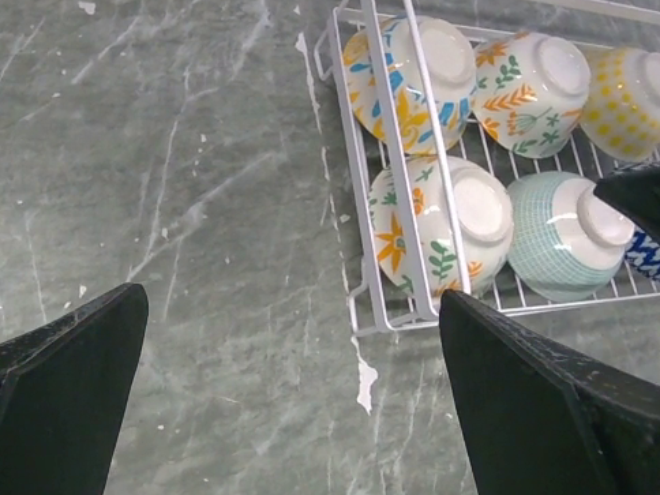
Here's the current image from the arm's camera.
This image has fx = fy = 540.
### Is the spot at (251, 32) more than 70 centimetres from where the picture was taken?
no

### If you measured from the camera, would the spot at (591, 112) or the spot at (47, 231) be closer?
spot at (47, 231)

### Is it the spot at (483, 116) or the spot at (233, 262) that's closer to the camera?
spot at (233, 262)

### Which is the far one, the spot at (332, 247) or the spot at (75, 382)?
spot at (332, 247)

